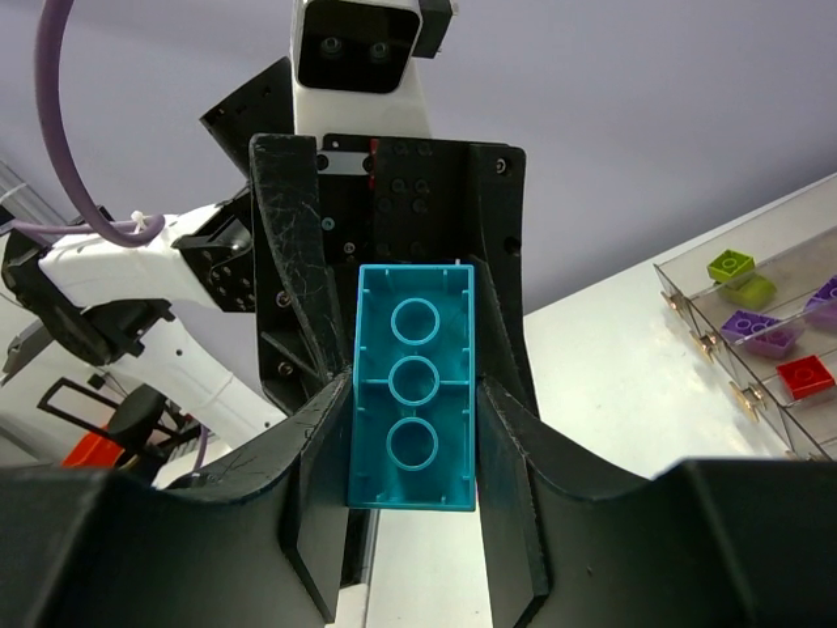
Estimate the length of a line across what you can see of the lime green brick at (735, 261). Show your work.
Actual size ≈ 4.2 cm
Edge pixels: (710, 273), (749, 256)
Size in pixels = √((749 - 710)² + (273 - 256)²) = 43 px
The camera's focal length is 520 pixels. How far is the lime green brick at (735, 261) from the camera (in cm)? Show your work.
Depth = focal length × actual size / size in pixels = 520 × 4.2 / 43 = 50.8 cm
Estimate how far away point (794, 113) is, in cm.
63.0
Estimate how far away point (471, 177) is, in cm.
20.5
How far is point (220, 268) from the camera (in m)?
0.318
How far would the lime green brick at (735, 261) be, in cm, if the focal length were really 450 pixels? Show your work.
Depth = focal length × actual size / size in pixels = 450 × 4.2 / 43 = 44.0 cm
